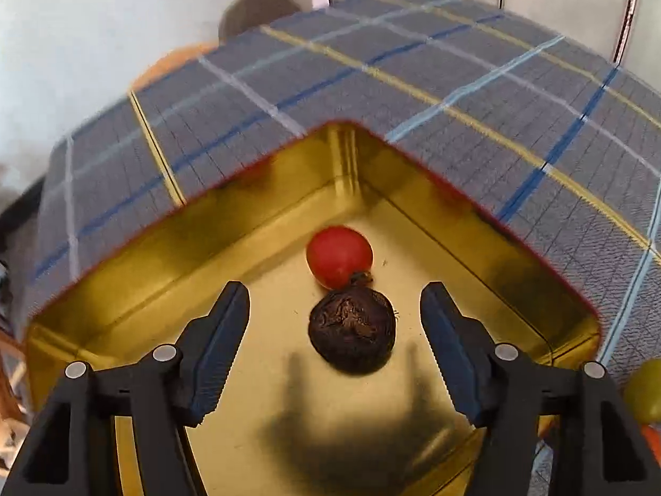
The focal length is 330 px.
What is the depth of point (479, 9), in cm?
43.5
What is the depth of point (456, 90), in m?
0.276
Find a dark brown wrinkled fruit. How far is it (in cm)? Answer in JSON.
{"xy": [352, 325], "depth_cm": 13.0}
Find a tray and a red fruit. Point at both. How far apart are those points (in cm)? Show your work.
Tray: at (302, 445), depth ≈ 11.9 cm
Red fruit: at (337, 250), depth ≈ 15.4 cm
Offset across the image ≈ 8.9 cm
Depth offset = 15.4 − 11.9 = 3.5 cm
Distance = √(offset across the image² + depth offset²) = √(8.9² + 3.5²) = 9.6 cm
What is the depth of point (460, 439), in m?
0.111
